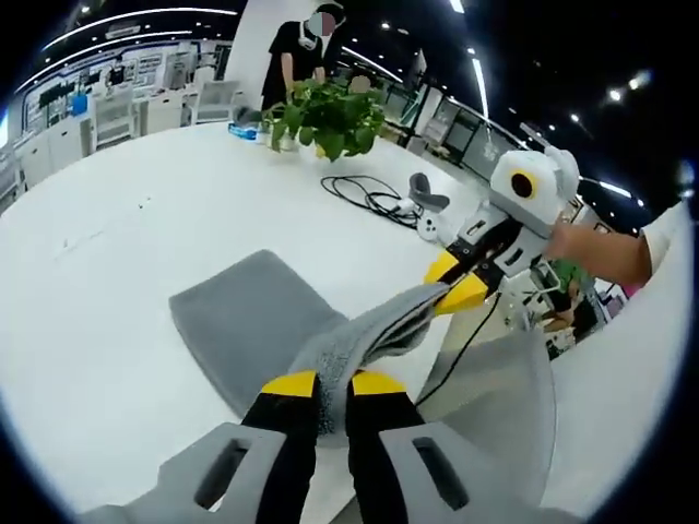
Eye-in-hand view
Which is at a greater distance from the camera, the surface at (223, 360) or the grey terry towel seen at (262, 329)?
grey terry towel seen at (262, 329)
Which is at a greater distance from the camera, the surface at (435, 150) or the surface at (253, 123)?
surface at (435, 150)
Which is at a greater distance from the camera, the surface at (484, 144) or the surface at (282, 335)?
surface at (484, 144)
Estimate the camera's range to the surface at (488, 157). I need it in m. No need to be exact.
4.9
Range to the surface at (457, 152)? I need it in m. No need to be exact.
5.3
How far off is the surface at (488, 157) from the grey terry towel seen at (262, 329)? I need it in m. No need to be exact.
6.9
